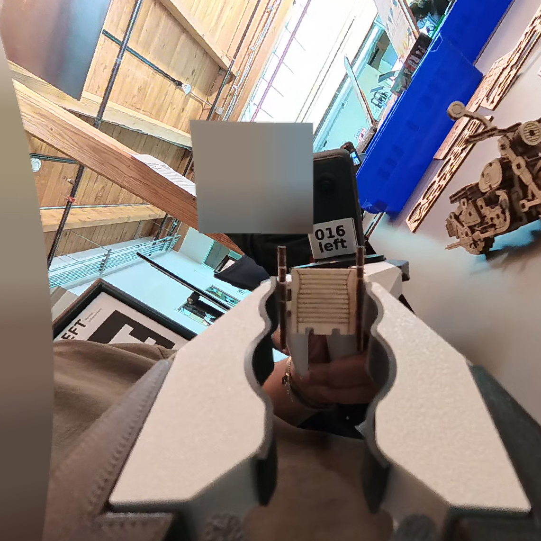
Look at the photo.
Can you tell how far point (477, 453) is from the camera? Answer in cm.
6.2
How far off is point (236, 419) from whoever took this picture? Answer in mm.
76
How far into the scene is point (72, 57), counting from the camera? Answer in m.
2.449
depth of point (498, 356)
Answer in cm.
18.6
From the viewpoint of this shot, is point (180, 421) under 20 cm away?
Yes.
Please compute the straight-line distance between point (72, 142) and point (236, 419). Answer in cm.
251.5
